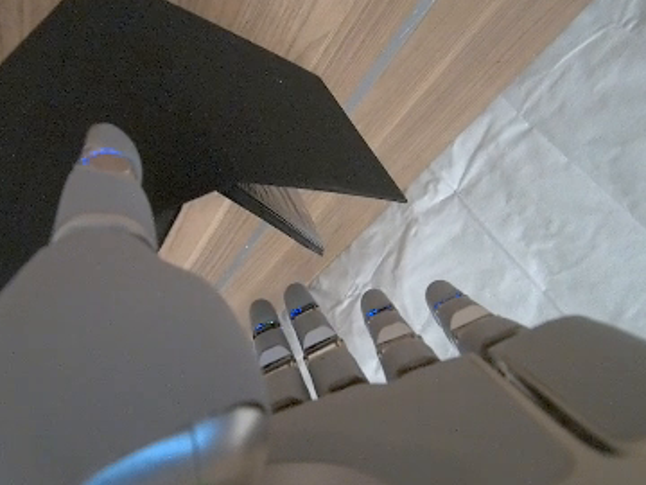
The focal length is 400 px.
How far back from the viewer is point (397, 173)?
1.944 feet

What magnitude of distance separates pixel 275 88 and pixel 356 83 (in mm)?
147

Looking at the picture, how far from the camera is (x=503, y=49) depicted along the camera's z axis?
1.611 feet

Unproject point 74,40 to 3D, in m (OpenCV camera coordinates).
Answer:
(-0.118, -0.087, 0.181)

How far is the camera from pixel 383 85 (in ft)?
1.35

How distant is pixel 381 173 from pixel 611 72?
1.215 feet

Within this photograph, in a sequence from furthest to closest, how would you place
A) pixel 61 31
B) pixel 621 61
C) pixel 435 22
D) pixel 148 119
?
pixel 621 61 > pixel 435 22 > pixel 61 31 > pixel 148 119

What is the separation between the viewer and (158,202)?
0.491ft

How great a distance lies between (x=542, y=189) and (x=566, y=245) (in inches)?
2.71

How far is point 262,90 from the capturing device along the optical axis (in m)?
0.24

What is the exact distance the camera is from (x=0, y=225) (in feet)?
0.50

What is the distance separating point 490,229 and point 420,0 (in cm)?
32.4

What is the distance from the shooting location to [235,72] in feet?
0.74

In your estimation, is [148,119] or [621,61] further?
[621,61]

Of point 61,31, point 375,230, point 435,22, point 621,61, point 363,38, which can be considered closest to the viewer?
point 61,31

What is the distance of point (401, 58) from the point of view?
1.293 ft

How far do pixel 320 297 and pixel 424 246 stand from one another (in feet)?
0.69

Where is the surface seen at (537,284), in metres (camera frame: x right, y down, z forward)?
(0.269, 0.054, 0.560)

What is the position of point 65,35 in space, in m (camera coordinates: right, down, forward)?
(-0.124, -0.091, 0.184)

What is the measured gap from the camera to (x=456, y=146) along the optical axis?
0.61 metres

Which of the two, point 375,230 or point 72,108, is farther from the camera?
point 375,230

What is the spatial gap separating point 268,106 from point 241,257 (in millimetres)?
315

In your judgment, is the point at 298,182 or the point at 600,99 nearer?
the point at 298,182
